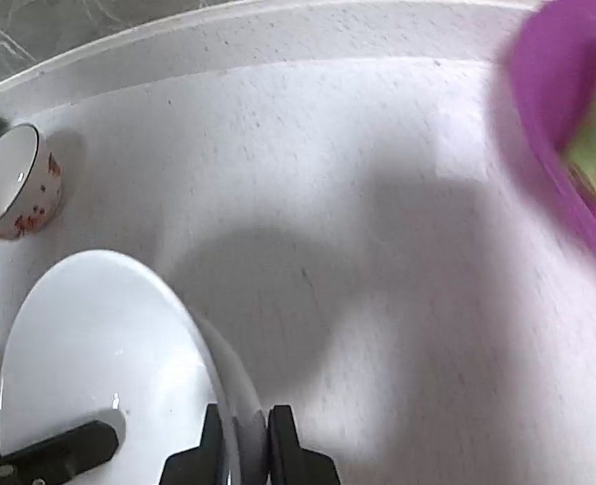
sensor-to-spot at x=68, y=13 distance (meters): 0.31
the spot at x=536, y=179 depth estimate (meters): 0.24
farther of the spot at x=421, y=50 and the spot at x=454, y=200: spot at x=421, y=50
the spot at x=460, y=129 vs the spot at x=531, y=440 closest: spot at x=531, y=440
estimated depth of the spot at x=502, y=122 (meters): 0.26
line length the spot at x=421, y=50 to the spot at x=460, y=129 (meters): 0.07
the spot at x=536, y=179 ↔ the spot at x=531, y=440 distance (meters): 0.16
